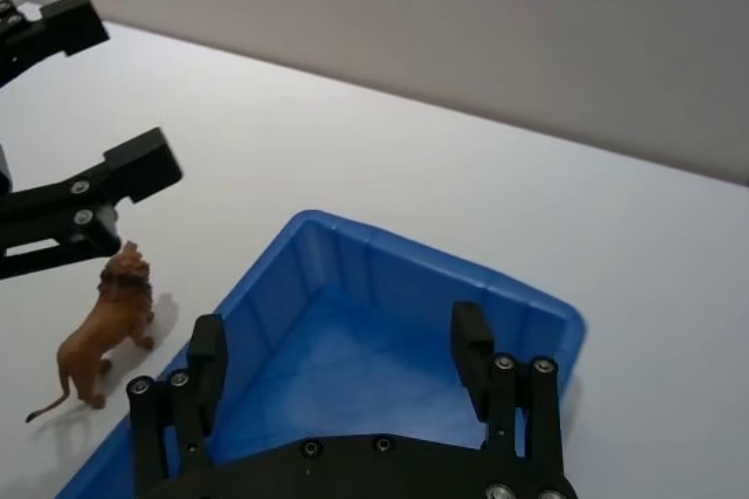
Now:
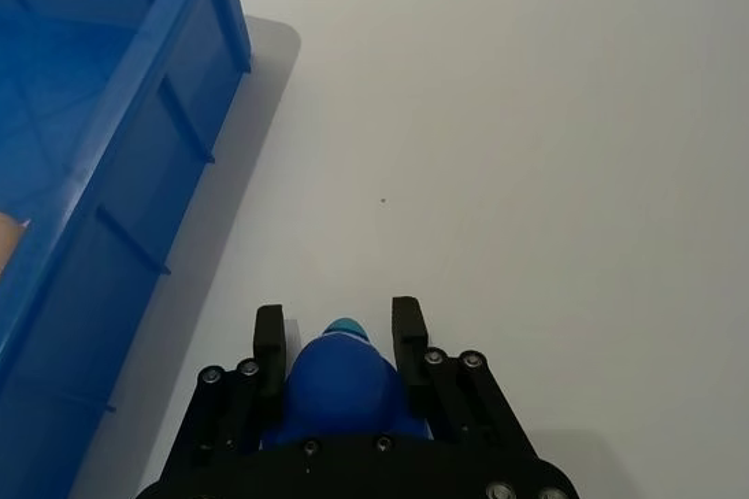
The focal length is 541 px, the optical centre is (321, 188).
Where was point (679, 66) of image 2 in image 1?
out of view
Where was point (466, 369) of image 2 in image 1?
on the gripper
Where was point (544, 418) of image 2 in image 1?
out of view
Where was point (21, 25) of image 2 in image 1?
[368, 315]
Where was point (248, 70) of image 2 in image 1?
hidden
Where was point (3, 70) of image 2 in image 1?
[355, 350]
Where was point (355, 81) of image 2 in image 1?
[627, 441]
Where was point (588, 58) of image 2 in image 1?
out of view
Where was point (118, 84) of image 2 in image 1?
hidden
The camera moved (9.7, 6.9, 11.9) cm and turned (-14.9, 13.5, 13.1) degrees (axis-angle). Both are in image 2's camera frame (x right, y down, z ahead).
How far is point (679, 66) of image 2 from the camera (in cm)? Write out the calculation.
In image 1: out of view, so can't triangulate
Depth ≈ 22.5 cm
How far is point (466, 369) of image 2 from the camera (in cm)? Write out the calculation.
In image 1: it moves with the camera, so can't triangulate
Depth ≈ 14.3 cm
